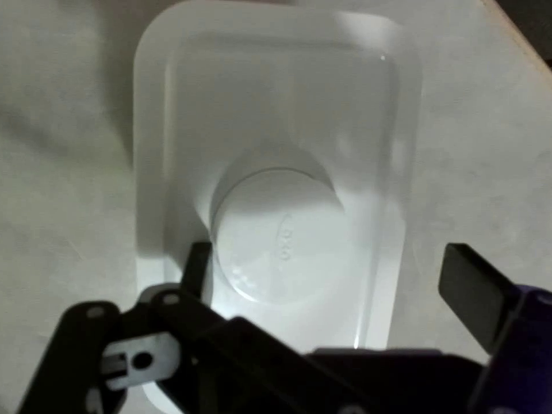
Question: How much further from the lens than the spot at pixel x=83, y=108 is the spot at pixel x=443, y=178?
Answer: 9.2 cm

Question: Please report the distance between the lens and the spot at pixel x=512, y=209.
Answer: 40.0 cm

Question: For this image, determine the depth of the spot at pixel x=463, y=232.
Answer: 39.1 cm

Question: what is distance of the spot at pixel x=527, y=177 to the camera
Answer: 39.4 cm

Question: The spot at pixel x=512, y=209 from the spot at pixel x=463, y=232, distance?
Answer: 5.2 cm

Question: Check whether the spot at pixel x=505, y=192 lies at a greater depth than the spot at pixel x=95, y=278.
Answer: yes

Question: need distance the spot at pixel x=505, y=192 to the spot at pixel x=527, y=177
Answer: 2.5 cm

